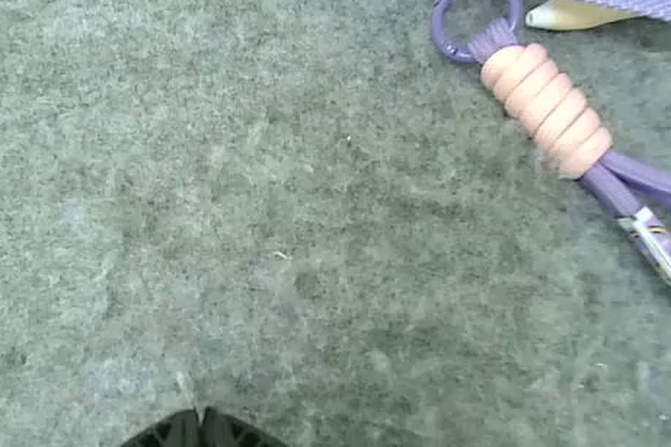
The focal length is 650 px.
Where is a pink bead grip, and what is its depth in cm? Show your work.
Location: (549, 99)
Edges: (502, 49), (593, 164)
Apparent span = √((593 − 502)² + (164 − 49)²) = 147 px
True span ≈ 3.9 cm
Depth = focal length × true span ÷ apparent span = 650 × 3.9 ÷ 147 = 17.2 cm
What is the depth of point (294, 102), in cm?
18.2
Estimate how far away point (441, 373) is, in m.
0.161
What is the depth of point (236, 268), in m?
0.168
